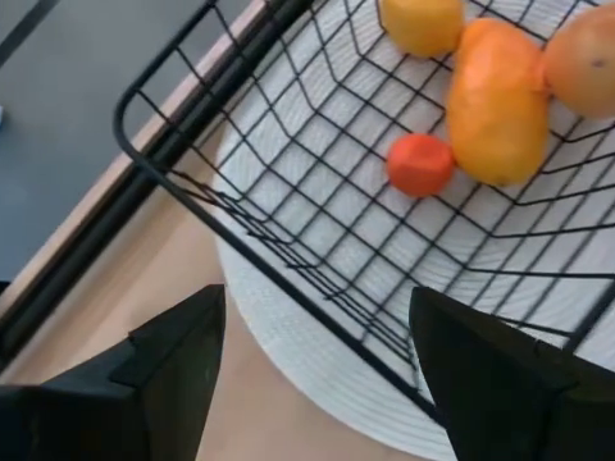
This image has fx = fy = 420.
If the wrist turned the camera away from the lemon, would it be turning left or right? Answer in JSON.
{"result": "left"}

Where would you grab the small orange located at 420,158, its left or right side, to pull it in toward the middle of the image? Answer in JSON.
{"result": "left"}

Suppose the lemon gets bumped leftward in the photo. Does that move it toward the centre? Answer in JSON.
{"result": "yes"}

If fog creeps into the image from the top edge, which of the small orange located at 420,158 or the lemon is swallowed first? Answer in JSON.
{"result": "the lemon"}

